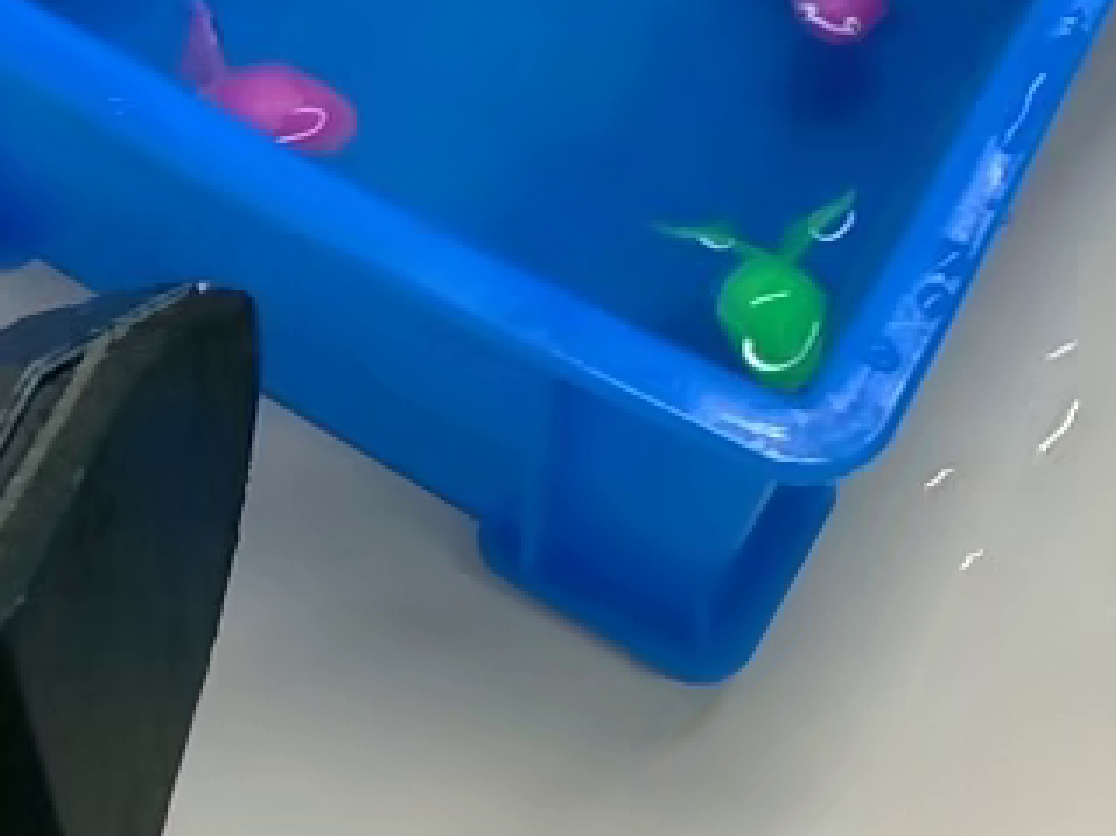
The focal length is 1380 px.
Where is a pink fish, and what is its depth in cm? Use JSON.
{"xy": [285, 103], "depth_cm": 24.7}
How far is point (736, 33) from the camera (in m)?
0.27
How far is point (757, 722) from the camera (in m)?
0.22
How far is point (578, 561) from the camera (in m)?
0.21
